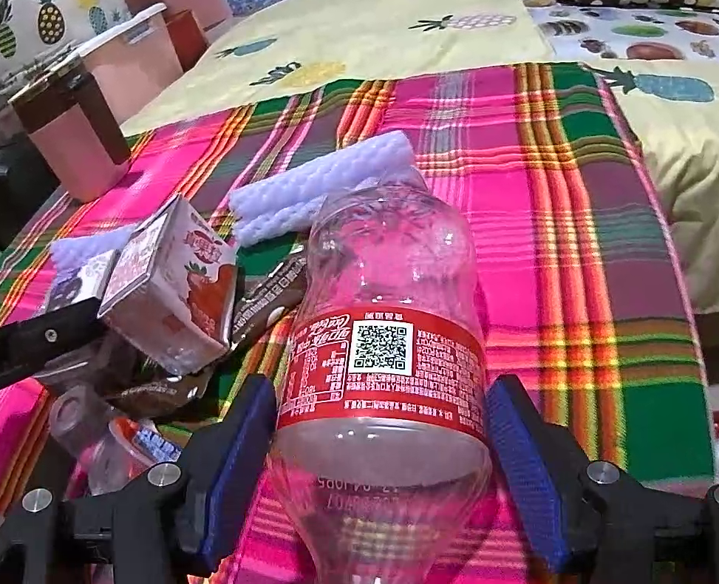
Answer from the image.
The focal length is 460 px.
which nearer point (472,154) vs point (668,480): point (668,480)
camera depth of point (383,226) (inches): 5.4
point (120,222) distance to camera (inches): 13.0
